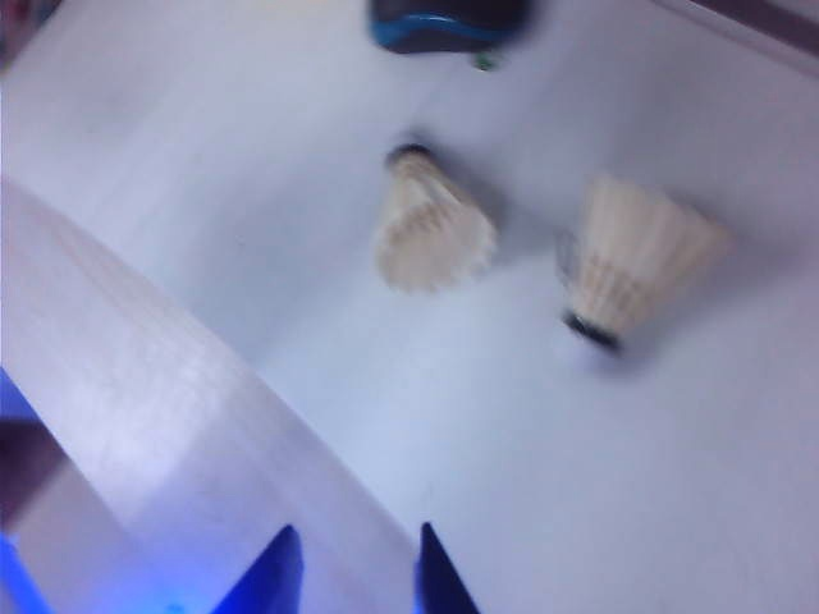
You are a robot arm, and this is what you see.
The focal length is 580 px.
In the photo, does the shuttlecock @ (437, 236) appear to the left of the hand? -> No
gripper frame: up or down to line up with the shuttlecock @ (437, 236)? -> Down
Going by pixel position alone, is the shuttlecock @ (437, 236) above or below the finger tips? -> Above
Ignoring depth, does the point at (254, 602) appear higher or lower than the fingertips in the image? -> Lower
